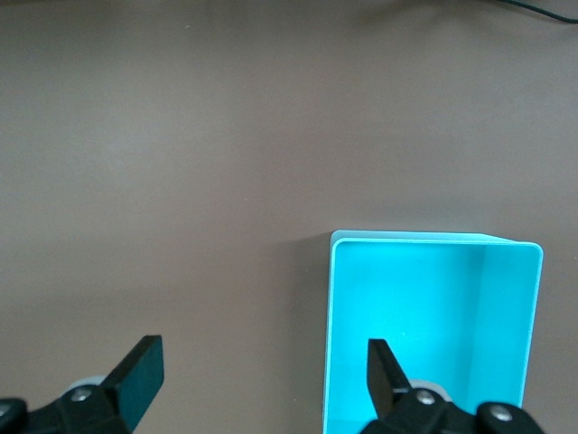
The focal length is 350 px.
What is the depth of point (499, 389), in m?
0.463
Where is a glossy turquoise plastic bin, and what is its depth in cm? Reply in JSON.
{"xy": [450, 298], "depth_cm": 50.6}
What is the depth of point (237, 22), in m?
0.456
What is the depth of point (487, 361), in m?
0.490
